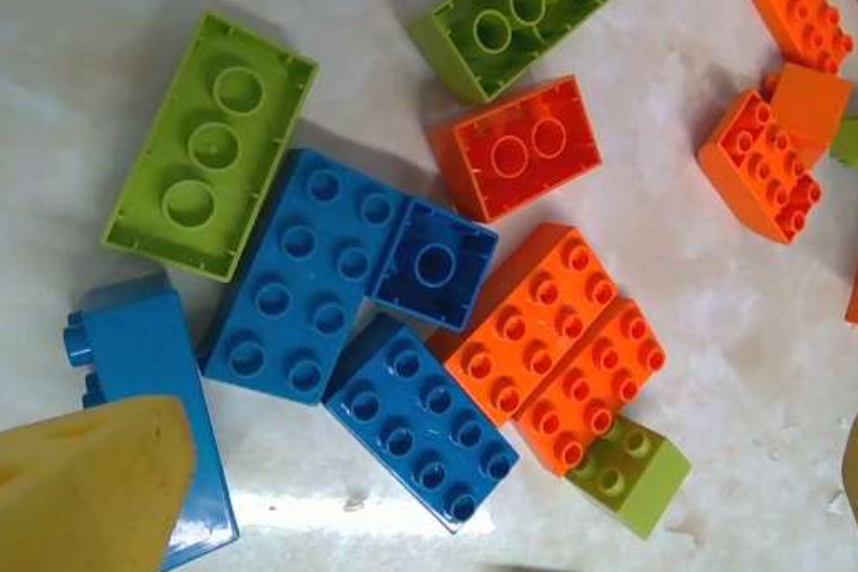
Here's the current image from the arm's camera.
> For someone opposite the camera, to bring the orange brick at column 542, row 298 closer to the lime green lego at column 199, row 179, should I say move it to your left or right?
right
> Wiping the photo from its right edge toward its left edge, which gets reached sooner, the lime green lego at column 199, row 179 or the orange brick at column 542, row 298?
the orange brick
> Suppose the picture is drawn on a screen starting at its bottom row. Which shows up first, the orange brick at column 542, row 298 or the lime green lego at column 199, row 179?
the orange brick
